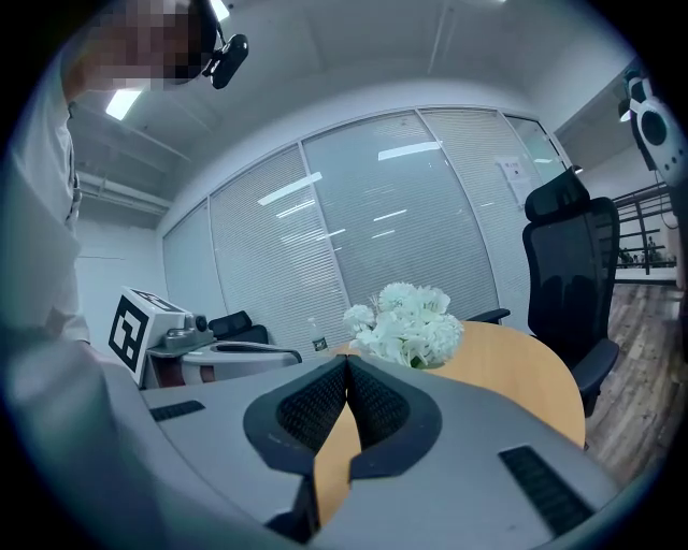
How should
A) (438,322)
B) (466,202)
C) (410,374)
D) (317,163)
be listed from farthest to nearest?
(317,163), (466,202), (438,322), (410,374)

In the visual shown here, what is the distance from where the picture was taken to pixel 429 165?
104.4 centimetres

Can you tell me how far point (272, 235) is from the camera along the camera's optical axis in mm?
1199

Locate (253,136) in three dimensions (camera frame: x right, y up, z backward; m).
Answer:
(-0.969, 1.443, -1.251)

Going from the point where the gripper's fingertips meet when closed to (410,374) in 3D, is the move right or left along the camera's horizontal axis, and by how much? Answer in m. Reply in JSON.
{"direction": "right", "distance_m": 0.043}

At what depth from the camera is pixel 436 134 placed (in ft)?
3.371

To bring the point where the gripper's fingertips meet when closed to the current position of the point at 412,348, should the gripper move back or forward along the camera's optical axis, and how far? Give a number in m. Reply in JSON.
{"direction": "forward", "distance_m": 0.038}

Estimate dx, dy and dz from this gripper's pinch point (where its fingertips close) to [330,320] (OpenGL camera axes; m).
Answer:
(-0.104, -0.275, -1.027)

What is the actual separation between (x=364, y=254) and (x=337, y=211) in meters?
0.378

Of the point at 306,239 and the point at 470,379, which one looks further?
the point at 306,239

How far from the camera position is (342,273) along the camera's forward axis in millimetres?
1131

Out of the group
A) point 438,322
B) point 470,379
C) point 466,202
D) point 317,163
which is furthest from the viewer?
point 317,163

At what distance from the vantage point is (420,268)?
106.2 centimetres

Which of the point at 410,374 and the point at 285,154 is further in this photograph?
the point at 285,154

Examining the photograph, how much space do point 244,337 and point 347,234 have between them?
43.67 inches

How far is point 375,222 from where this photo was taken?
3.612ft

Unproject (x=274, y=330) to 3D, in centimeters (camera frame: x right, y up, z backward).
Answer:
(-56.6, -44.0, -119.1)

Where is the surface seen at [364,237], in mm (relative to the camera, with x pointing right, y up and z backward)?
(132, 258, -1111)

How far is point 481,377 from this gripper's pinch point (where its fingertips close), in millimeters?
478

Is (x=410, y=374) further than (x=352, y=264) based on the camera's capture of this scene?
No

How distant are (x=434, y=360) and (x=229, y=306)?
62.84 inches

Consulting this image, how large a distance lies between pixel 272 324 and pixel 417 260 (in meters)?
1.192

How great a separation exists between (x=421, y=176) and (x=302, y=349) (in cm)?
160.2

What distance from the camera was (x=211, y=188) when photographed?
1.316 meters

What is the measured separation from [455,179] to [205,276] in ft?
7.752

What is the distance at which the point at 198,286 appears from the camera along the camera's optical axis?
1.321m

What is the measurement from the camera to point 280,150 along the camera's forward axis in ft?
3.904
